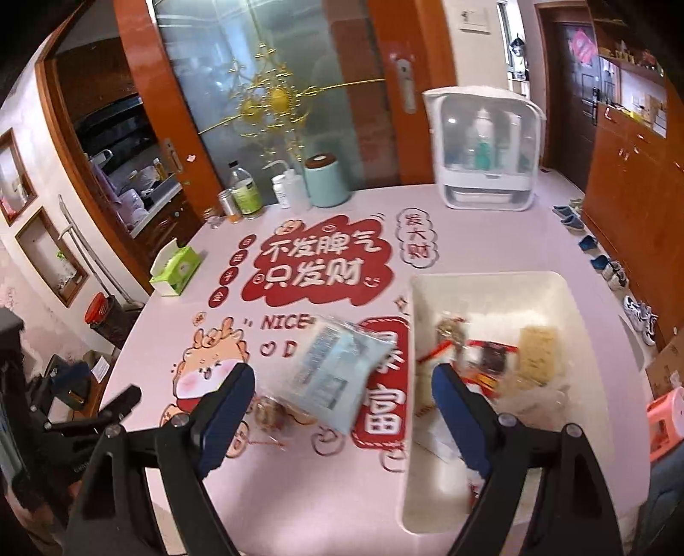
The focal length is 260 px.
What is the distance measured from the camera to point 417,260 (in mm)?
496

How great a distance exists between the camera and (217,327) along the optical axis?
49.1cm

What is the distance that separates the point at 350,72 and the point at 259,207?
498 mm

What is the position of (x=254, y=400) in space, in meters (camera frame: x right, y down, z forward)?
(-0.138, 0.165, 0.369)

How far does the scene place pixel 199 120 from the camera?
614 millimetres

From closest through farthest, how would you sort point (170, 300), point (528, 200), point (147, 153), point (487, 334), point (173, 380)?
point (487, 334), point (173, 380), point (528, 200), point (170, 300), point (147, 153)

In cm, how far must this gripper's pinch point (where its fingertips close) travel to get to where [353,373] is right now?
21.3

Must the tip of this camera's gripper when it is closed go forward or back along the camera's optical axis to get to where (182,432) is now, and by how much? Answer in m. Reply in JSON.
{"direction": "back", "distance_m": 0.060}

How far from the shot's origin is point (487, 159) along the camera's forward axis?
47.9cm

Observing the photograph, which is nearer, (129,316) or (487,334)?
(487,334)

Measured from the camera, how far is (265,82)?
1.755ft

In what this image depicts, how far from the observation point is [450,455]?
0.26 meters

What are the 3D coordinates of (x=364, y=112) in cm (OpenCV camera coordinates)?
(6.3, -51.2, 60.4)

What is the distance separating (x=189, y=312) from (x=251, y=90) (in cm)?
64.3

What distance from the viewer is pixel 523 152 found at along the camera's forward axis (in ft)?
1.38

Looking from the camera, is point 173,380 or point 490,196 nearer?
point 173,380

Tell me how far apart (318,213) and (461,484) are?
68.6cm

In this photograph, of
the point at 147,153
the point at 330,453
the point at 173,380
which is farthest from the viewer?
the point at 147,153

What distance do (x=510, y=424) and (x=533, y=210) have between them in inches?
27.23

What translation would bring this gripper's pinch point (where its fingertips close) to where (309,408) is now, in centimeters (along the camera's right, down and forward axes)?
(-4.3, 10.7, 17.9)

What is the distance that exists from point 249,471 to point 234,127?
87.9 cm

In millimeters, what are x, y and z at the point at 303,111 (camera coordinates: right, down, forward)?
(-112, -520, 605)

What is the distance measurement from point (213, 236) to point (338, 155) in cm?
47.8

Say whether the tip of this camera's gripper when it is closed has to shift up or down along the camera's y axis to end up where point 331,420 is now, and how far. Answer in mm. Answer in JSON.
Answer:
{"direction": "down", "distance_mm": 120}

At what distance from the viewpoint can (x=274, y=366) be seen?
0.40 meters

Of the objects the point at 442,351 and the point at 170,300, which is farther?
the point at 170,300

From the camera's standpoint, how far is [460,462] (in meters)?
0.25
